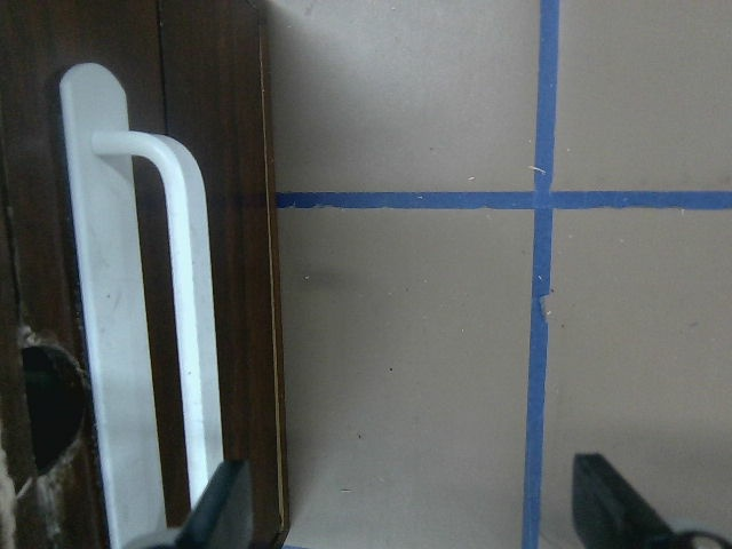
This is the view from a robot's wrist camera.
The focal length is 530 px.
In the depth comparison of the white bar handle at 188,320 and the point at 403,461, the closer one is the white bar handle at 188,320.
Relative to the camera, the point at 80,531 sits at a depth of 17 cm.
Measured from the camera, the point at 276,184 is 33 cm away.
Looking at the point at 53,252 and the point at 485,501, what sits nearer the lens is the point at 53,252.
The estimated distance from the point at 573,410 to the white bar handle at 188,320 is 24 cm.
